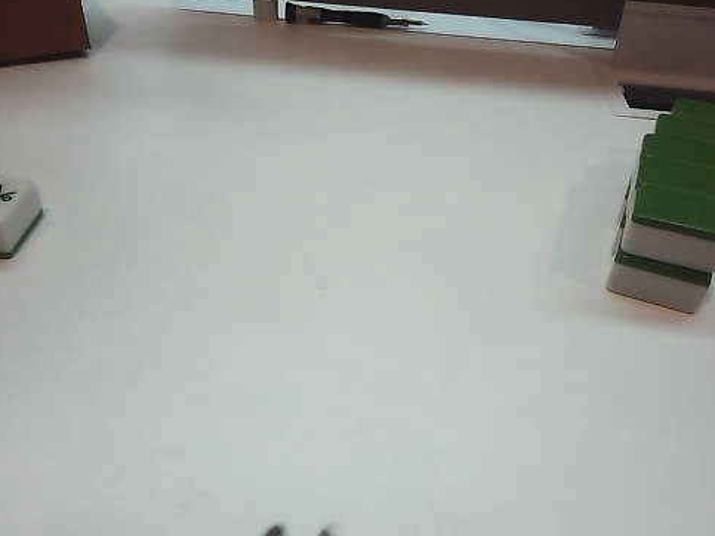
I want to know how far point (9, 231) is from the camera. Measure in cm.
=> 33.1 cm
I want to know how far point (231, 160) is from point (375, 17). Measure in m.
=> 0.297 m
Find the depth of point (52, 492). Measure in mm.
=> 230 mm
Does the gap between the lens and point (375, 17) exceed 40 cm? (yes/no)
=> Yes
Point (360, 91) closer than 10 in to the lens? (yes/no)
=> No
